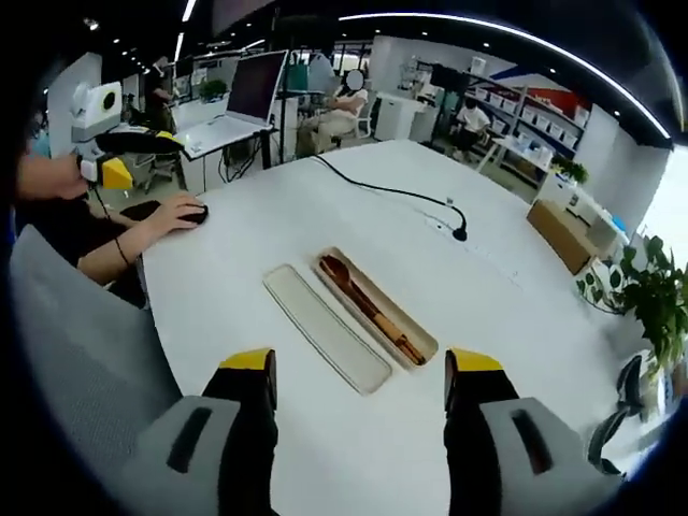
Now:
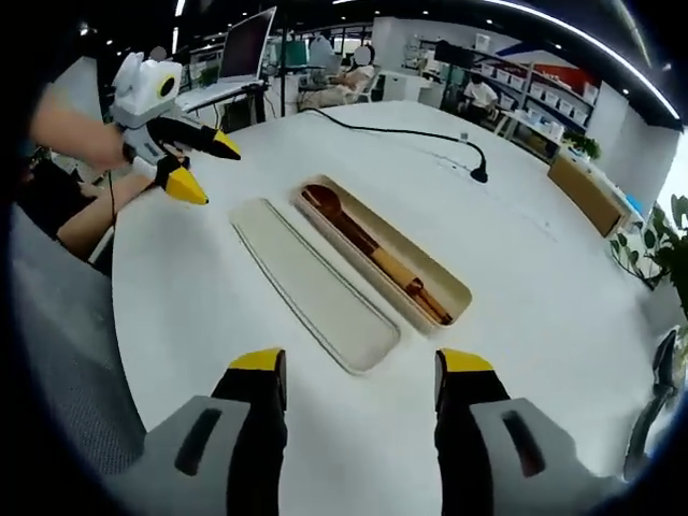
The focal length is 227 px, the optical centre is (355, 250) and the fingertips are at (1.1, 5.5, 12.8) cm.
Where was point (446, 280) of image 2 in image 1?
[422, 334]
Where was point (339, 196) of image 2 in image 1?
[348, 267]
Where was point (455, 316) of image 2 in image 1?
[428, 358]
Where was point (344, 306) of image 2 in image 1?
[355, 352]
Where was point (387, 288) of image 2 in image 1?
[383, 341]
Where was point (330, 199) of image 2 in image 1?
[341, 270]
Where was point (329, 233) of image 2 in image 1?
[342, 299]
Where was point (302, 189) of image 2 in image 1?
[319, 259]
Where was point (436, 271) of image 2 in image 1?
[416, 328]
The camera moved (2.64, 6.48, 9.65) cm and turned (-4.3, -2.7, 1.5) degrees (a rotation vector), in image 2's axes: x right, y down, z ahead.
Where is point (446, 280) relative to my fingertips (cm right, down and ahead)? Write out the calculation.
Same point in image 1: (422, 334)
Lens distortion: too large to triangulate
Depth ≈ 19.0 cm
Right of the camera ≈ 8.1 cm
Down from the camera ≈ 2.6 cm
From the fingertips = (right, down, depth) - fingertips = (8.1, 2.6, 19.0) - (1.1, 5.5, 12.8) = (7.0, -2.9, 6.2) cm
Would the fingertips close on that exact spot? no
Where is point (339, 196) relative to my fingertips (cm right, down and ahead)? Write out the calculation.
Same point in image 1: (348, 267)
Lens distortion: small
Without the rotation = (348, 267) rotated by (4.3, 2.7, -1.5) degrees = (359, 250)
Shift in y = 250 - 196 = 54 px
Pixels from centre = 250 - 250 = 0 px
Depth = (focal length × move down - pixels from centre × move ahead) / shift = (227 × 6.48 - 0 × 9.65) / 54 = (1470.96 - 0) / 54 = 1470.96 / 54 = 27.2 cm
Right of the camera ≈ -2.0 cm
Down from the camera ≈ -6.7 cm
From the fingertips = (right, down, depth) - fingertips = (-2.0, -6.7, 27.2) - (1.1, 5.5, 12.8) = (-3.1, -12.2, 14.4) cm
Would the fingertips close on that exact spot? no
